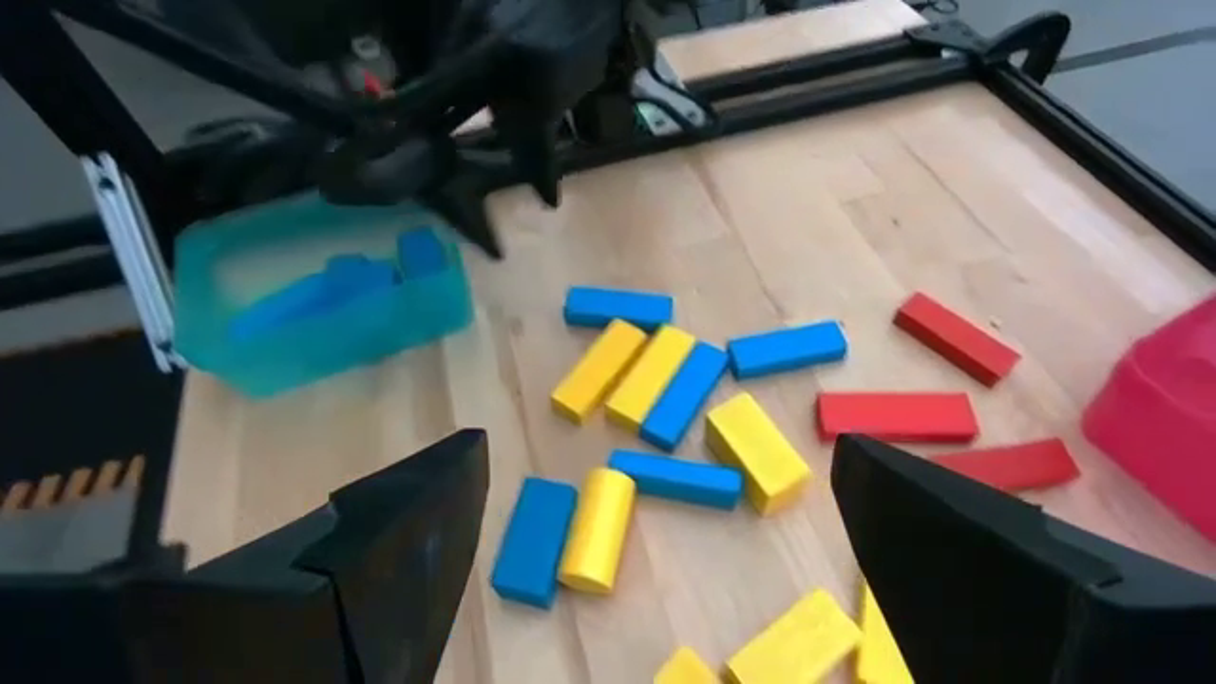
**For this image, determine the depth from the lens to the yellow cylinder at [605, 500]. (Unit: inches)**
Roughly 13.2 inches from the viewpoint.

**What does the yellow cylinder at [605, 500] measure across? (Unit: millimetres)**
28 millimetres or so.

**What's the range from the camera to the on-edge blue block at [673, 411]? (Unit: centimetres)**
Depth: 38.3 centimetres.

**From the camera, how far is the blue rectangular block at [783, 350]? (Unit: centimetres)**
It's 40.4 centimetres away.

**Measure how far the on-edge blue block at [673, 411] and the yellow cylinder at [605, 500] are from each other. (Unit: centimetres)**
I get 7.7 centimetres.

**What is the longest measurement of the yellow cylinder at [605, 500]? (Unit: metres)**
Probably 0.065 metres.

